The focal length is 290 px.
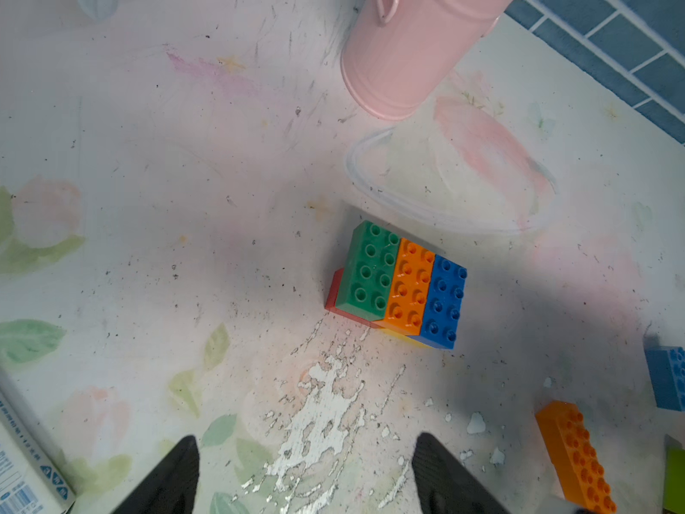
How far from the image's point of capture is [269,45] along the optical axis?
267 mm

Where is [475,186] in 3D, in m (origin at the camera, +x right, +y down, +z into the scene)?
(0.138, -0.068, 0.332)

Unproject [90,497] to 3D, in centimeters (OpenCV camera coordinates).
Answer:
(-15.3, 13.7, 14.9)

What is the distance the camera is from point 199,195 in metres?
0.21

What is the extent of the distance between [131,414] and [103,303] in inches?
2.80

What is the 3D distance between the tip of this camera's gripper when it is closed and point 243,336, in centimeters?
13.1

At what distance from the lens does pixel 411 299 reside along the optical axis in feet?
0.74

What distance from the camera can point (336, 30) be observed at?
301mm

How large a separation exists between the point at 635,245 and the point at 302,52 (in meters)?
0.47

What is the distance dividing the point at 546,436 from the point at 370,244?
0.26 metres

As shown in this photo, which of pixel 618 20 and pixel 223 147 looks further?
pixel 618 20

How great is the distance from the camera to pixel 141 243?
7.53 inches

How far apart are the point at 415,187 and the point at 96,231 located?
271 mm

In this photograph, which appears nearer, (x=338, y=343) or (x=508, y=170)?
(x=338, y=343)

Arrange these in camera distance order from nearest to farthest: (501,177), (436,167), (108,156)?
(108,156)
(436,167)
(501,177)

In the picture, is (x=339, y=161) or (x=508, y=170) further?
(x=508, y=170)

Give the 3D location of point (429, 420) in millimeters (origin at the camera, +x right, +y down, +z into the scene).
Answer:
(73, 133, 253)

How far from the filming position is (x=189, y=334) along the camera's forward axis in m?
0.19

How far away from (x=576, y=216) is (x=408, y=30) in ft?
0.99

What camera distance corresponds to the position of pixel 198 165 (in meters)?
0.22

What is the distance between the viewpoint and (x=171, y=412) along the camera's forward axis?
177 mm

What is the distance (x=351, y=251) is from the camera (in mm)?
227

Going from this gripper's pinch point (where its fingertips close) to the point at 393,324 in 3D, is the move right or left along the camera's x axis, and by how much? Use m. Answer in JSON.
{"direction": "right", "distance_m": 0.047}

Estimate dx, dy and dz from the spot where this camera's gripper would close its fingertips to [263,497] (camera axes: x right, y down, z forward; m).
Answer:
(-0.044, 0.102, 0.097)

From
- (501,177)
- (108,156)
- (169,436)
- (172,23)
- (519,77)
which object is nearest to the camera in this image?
(169,436)

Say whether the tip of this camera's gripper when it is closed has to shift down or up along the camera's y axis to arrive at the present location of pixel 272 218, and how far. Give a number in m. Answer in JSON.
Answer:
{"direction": "up", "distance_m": 0.085}

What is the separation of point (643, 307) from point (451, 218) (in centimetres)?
29.4
